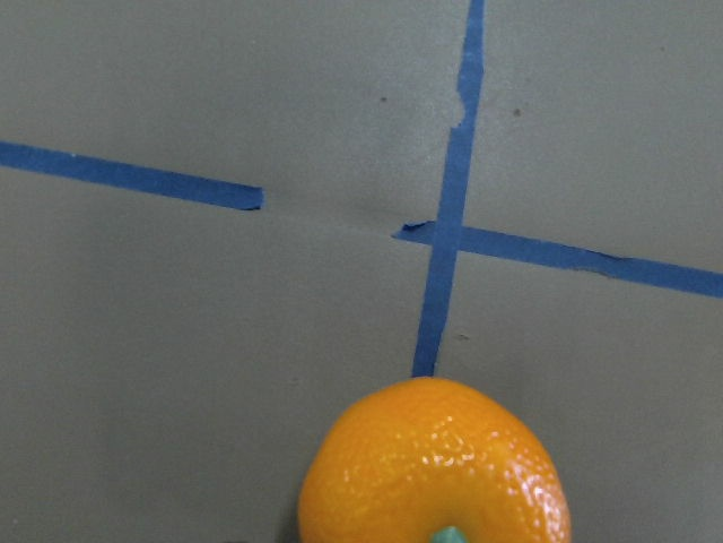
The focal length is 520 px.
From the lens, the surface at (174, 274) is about 194 mm away.
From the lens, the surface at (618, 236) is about 206 mm away.
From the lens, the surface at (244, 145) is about 206 mm away.
